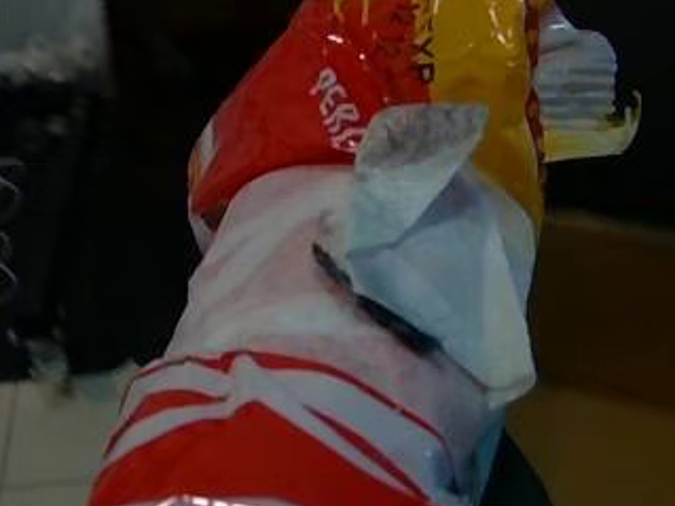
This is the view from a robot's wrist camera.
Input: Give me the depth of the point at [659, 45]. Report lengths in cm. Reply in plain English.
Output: From the lens, the point at [659, 45] is about 62.8 centimetres away.
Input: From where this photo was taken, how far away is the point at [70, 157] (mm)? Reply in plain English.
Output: The depth of the point at [70, 157] is 1416 millimetres.
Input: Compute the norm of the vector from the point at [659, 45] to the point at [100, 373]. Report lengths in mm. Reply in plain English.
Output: Going straight from the point at [659, 45] to the point at [100, 373] covers 867 millimetres.
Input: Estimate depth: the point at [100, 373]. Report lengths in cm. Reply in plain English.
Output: In camera coordinates, the point at [100, 373] has a depth of 120.5 centimetres.
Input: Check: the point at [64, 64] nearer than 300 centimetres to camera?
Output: Yes.
